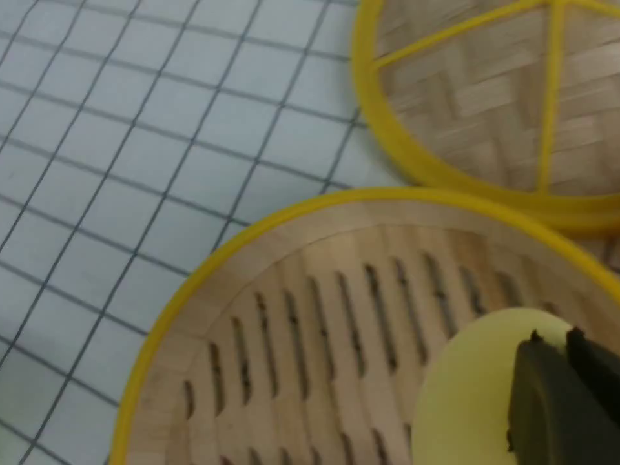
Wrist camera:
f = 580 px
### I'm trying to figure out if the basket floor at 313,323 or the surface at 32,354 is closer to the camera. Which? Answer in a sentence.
In the comparison between the basket floor at 313,323 and the surface at 32,354, the closer to the camera is the basket floor at 313,323.

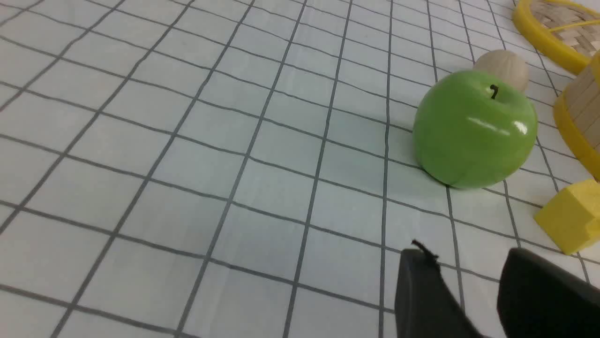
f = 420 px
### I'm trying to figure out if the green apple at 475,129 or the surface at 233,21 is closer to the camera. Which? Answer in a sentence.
In the comparison between the green apple at 475,129 and the surface at 233,21, the closer to the camera is the green apple at 475,129.

